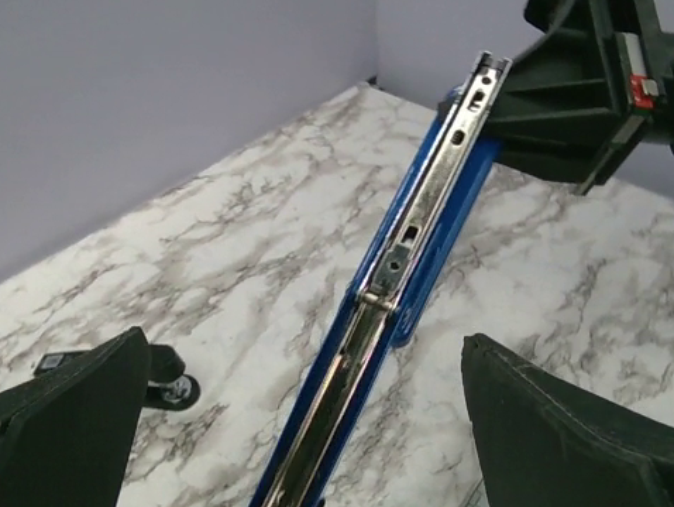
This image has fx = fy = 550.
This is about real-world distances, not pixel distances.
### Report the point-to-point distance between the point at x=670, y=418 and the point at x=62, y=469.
51.3 centimetres.

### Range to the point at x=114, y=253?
66.3 centimetres.

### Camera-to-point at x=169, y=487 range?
44.4 centimetres.

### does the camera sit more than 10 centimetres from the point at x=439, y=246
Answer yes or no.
Yes.

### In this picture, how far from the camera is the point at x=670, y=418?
47.1 centimetres.

